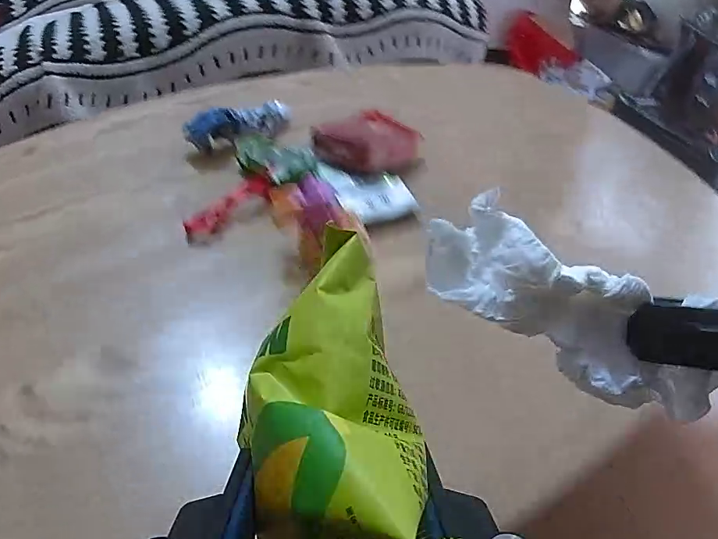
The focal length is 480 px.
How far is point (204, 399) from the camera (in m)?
0.234
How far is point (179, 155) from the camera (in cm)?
39.2
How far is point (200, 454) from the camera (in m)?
0.214
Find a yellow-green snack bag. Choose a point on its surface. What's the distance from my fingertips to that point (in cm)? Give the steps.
Where the fingertips would meet: pixel (326, 464), depth ≈ 13.1 cm
Yellow-green snack bag: pixel (332, 433), depth ≈ 9.0 cm
Forward = object depth - fingertip depth = 9.0 - 13.1 = -4.1 cm
Right of the fingertips ≈ 0.1 cm
Down from the fingertips ≈ -1.7 cm
Total distance = √(forward² + right² + down²) = √((-4.1)² + 0.1² + (-1.7)²) = 4.4 cm
